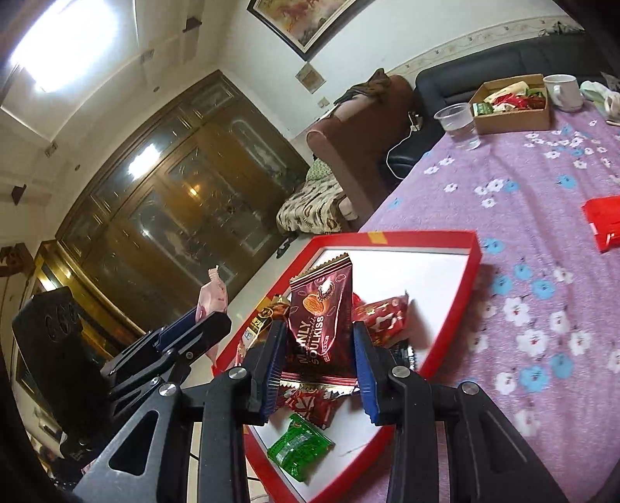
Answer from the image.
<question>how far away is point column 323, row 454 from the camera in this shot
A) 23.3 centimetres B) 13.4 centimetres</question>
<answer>B</answer>
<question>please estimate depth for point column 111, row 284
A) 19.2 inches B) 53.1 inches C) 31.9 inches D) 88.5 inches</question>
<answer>D</answer>
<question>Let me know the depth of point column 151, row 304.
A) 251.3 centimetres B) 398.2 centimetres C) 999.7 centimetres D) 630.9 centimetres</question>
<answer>A</answer>
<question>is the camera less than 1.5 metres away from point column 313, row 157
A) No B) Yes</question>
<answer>A</answer>
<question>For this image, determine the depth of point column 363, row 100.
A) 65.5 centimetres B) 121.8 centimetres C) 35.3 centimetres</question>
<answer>B</answer>
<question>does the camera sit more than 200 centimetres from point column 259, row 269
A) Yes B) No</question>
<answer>A</answer>
